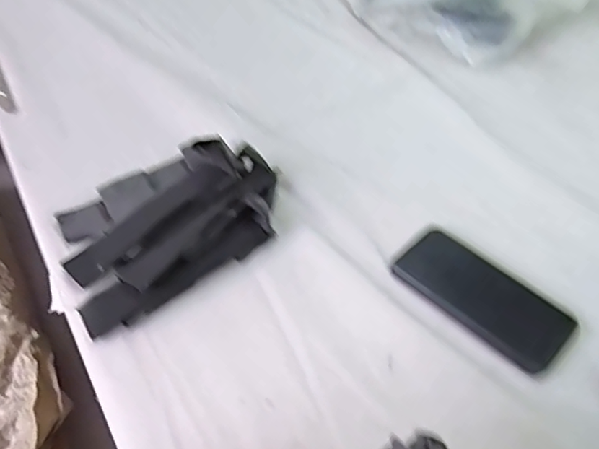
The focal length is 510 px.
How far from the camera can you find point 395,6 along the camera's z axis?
2.585ft

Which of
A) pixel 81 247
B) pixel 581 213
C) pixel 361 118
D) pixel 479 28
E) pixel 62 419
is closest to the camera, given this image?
pixel 81 247

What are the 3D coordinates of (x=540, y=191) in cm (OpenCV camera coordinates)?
(28.0, -3.8, 59.0)

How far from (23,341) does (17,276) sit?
0.381 m

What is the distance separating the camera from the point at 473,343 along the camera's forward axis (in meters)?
0.454

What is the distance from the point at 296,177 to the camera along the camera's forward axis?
56.9cm

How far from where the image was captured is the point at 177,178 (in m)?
0.555

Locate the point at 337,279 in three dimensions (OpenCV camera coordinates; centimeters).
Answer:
(3.7, 5.3, 49.8)

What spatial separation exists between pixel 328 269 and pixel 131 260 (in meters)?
0.190

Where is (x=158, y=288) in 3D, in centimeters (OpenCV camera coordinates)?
(-12.9, 5.8, 46.6)

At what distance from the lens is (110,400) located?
0.418m

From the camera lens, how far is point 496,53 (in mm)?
750

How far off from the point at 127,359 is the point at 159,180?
0.653 ft

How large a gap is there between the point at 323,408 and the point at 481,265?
214mm

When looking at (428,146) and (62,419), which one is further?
(62,419)

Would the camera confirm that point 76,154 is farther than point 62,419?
No

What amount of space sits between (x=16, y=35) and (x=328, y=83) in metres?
0.737

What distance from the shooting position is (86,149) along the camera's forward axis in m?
0.620

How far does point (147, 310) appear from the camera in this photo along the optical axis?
46.3 cm

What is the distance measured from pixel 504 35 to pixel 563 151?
0.237 meters

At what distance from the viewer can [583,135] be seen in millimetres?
627

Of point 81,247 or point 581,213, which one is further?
point 581,213

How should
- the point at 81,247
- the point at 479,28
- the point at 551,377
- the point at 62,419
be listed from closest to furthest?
the point at 551,377, the point at 81,247, the point at 479,28, the point at 62,419
